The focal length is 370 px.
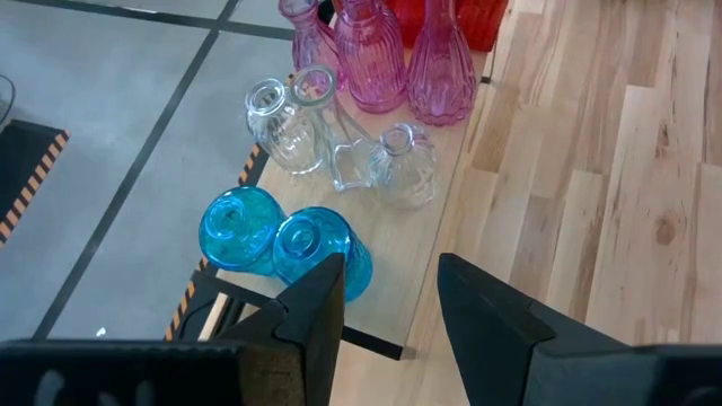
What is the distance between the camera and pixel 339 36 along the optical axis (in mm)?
325

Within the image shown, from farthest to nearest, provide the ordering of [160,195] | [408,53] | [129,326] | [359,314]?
[160,195]
[129,326]
[408,53]
[359,314]

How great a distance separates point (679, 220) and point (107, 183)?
82.34 inches

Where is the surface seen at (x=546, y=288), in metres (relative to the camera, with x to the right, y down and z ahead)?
(0.217, 0.097, 0.430)

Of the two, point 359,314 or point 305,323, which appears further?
point 359,314

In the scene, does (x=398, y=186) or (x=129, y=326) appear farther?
(x=129, y=326)

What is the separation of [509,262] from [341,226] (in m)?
0.281

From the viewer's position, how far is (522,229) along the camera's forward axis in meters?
0.460

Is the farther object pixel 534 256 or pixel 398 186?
pixel 534 256

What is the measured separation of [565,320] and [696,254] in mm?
485

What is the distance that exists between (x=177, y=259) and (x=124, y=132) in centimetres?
83.2

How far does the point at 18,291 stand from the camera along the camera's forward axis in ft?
5.301

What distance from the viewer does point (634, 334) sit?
0.395 m

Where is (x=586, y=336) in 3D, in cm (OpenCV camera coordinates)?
(3.8, 2.2, 6.1)

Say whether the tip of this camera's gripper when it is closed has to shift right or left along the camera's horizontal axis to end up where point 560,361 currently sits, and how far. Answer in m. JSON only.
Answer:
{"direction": "right", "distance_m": 0.019}

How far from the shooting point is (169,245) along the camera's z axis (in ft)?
5.078

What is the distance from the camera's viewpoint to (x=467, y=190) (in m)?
0.495

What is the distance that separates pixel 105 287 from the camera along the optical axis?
5.026ft

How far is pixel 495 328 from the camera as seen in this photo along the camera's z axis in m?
0.072

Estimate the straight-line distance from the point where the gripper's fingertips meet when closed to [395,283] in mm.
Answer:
220

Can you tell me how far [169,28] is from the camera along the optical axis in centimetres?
210.8

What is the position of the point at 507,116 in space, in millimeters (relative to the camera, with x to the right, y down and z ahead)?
(206, -129, 522)

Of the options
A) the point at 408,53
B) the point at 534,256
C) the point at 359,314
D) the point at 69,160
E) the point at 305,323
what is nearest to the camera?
the point at 305,323

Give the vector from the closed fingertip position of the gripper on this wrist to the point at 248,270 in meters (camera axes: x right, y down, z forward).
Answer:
(-0.099, 0.031, 0.174)

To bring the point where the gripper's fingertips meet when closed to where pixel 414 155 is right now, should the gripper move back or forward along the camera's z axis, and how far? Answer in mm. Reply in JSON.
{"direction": "forward", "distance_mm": 193}

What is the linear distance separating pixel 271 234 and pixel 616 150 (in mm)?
454

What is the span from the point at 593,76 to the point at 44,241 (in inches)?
86.63
